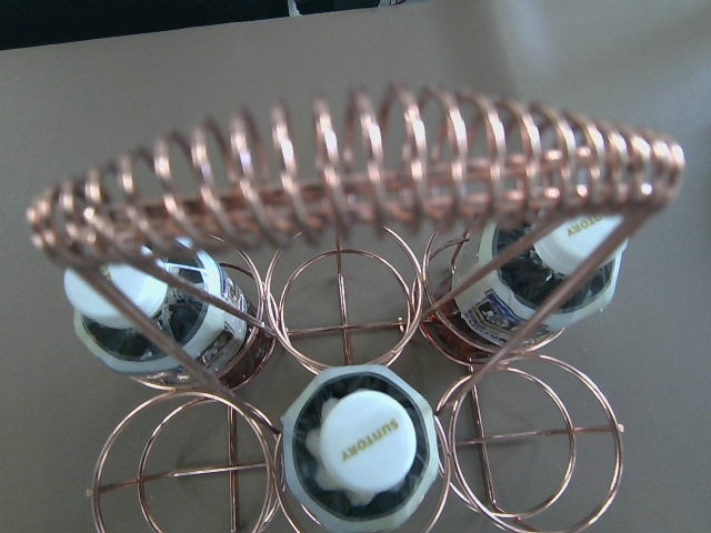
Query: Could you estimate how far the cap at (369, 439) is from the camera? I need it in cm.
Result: Around 16.0 cm.
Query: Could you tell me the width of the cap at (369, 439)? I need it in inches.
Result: Around 1.2 in.
